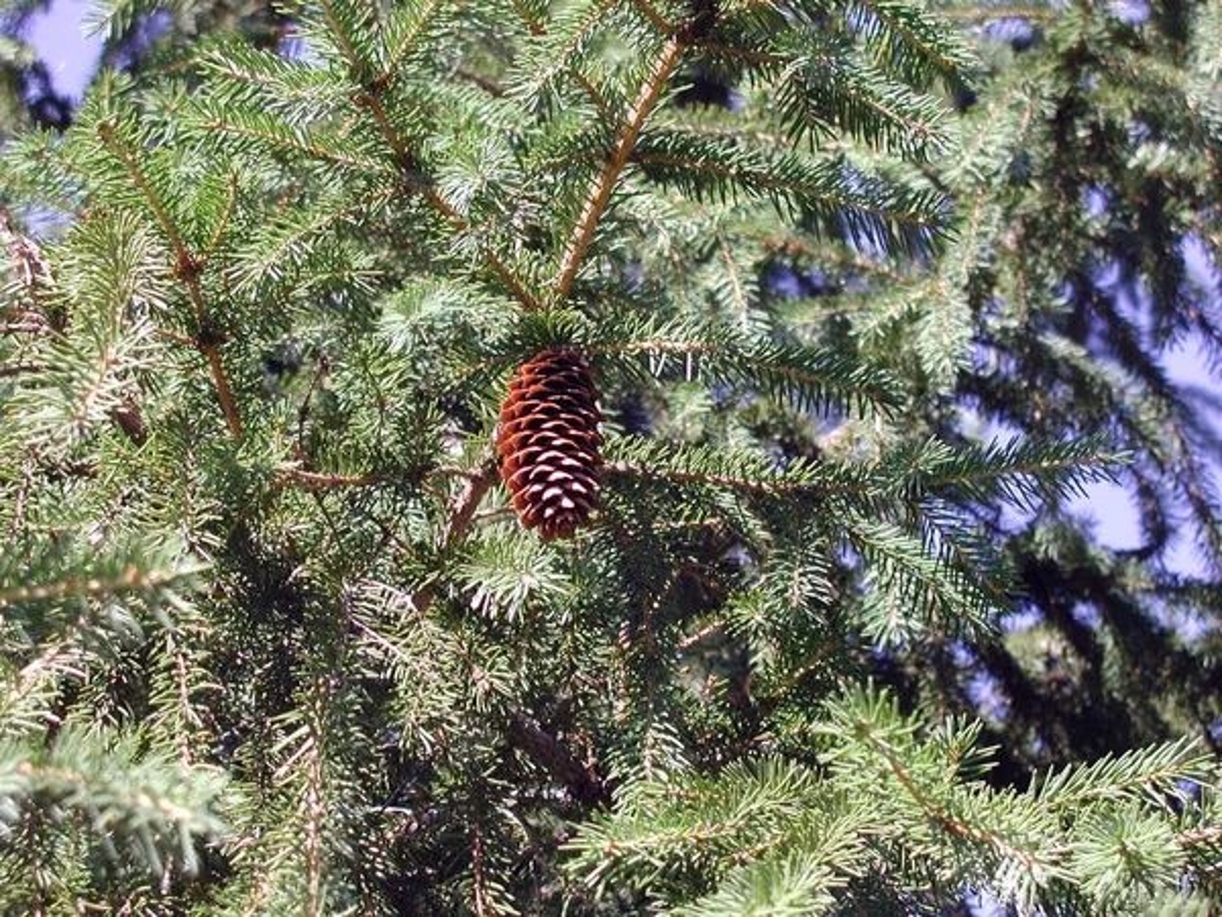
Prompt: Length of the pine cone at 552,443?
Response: 0.088m

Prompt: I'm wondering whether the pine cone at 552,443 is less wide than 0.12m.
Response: yes

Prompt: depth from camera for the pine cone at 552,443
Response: 0.933m

